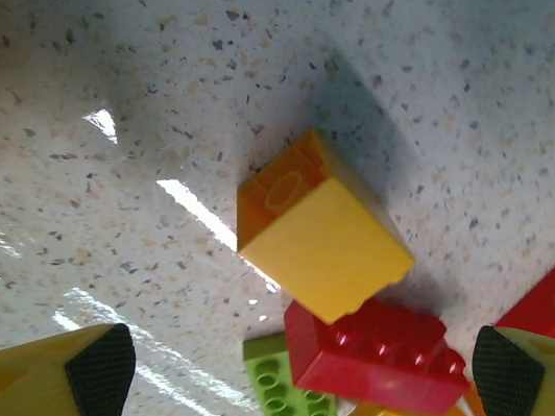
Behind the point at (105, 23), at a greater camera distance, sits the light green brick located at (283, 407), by 66 mm.
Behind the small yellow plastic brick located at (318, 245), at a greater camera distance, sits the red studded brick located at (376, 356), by 29 mm.
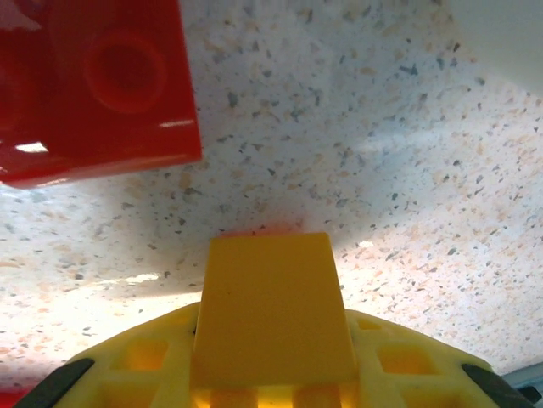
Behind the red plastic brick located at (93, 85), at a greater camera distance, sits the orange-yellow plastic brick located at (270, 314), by 26 mm.
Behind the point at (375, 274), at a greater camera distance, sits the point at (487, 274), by 25 mm.
